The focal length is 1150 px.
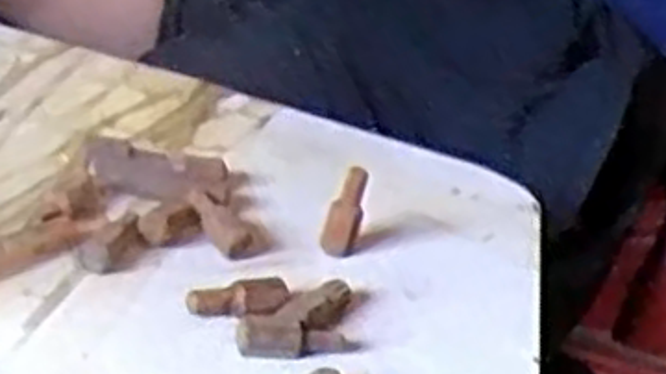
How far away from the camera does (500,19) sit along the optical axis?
0.687 m

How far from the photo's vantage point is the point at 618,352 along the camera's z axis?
0.923 m

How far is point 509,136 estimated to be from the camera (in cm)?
69.5

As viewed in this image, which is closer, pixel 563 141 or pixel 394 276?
pixel 394 276

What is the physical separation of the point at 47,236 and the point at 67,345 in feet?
0.137

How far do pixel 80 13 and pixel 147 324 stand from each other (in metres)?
0.523

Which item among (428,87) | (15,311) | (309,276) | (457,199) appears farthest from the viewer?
(428,87)

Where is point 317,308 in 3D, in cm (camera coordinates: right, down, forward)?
(-0.5, 3.5, 33.3)

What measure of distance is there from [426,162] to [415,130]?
0.736 ft

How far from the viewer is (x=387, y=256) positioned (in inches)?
15.36

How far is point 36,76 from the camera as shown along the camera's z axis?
44.9cm

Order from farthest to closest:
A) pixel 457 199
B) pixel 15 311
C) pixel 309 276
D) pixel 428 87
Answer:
pixel 428 87 → pixel 457 199 → pixel 309 276 → pixel 15 311

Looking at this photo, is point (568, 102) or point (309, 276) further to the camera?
point (568, 102)

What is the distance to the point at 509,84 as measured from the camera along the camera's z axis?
2.267ft

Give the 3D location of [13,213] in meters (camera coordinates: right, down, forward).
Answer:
(-0.098, 0.008, 0.350)

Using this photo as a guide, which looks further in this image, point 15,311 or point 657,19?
point 657,19

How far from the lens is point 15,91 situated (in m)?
0.434

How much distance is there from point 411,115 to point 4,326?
41.9cm

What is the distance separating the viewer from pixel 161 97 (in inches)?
18.17

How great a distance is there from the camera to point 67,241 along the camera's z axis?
335 mm

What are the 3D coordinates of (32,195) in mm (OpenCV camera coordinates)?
(-96, 3, 363)

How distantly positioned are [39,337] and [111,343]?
0.020 metres

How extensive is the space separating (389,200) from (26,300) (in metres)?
0.160
